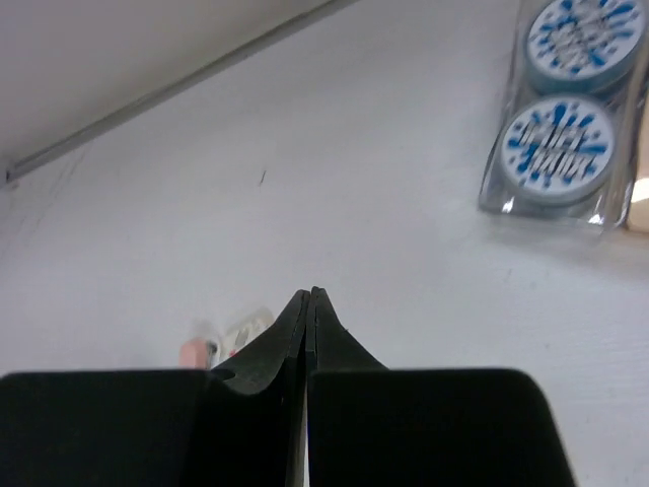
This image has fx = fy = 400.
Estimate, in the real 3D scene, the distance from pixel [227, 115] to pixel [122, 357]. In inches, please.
approximately 12.2 in
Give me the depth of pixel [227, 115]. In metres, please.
approximately 0.447 m
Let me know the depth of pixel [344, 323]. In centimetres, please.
approximately 36.0 cm
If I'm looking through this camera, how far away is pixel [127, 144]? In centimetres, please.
approximately 51.5 cm
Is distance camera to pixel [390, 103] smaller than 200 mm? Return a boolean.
false
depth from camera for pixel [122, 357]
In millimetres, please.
approximately 474 mm
